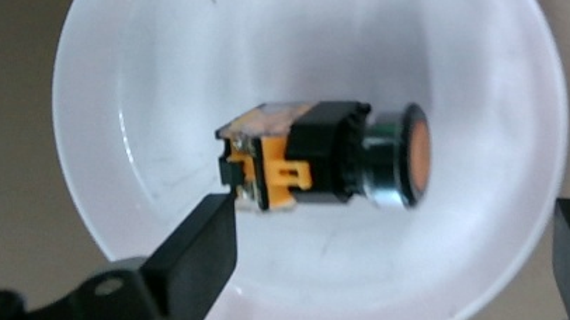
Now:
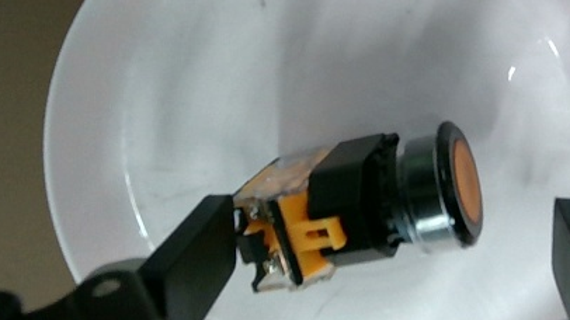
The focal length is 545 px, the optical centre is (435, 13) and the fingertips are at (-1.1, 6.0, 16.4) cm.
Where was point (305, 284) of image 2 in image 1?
[270, 211]
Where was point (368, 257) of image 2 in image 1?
[326, 200]
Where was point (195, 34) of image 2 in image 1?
[164, 39]
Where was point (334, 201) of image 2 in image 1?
[308, 150]
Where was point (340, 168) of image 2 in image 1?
[317, 125]
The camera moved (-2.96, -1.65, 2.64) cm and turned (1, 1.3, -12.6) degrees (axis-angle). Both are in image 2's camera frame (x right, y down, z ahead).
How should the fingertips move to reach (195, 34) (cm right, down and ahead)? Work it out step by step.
Match in image 1: (164, 39)
Lens distortion: small
Corrected for the turn = (164, 39) rotated by (-1, -1.3, 12.6) degrees = (148, -13)
Shift in x = 148 - 195 = -47 px
Pixels from centre = 148 - 435 = -287 px
Depth = (focal length × move right - pixels from centre × move ahead) / shift = (545 × (-2.96) - (-287) × 2.64) / (-47) = (-1613.2 - (-757.68)) / (-47) = -855.52 / (-47) = 18.2 cm
Right of the camera = (x - centre x) × depth / focal length = (195 - 435) × 18.2 / 545 = -8.0 cm
Down from the camera = (y - centre y) × depth / focal length = (34 - 13) × 18.2 / 545 = 0.7 cm
Offset = (right, down, depth) - fingertips = (-8.0, 0.7, 18.2) - (-1.1, 6.0, 16.4) = (-6.9, -5.3, 1.8) cm
Between the fingers? no
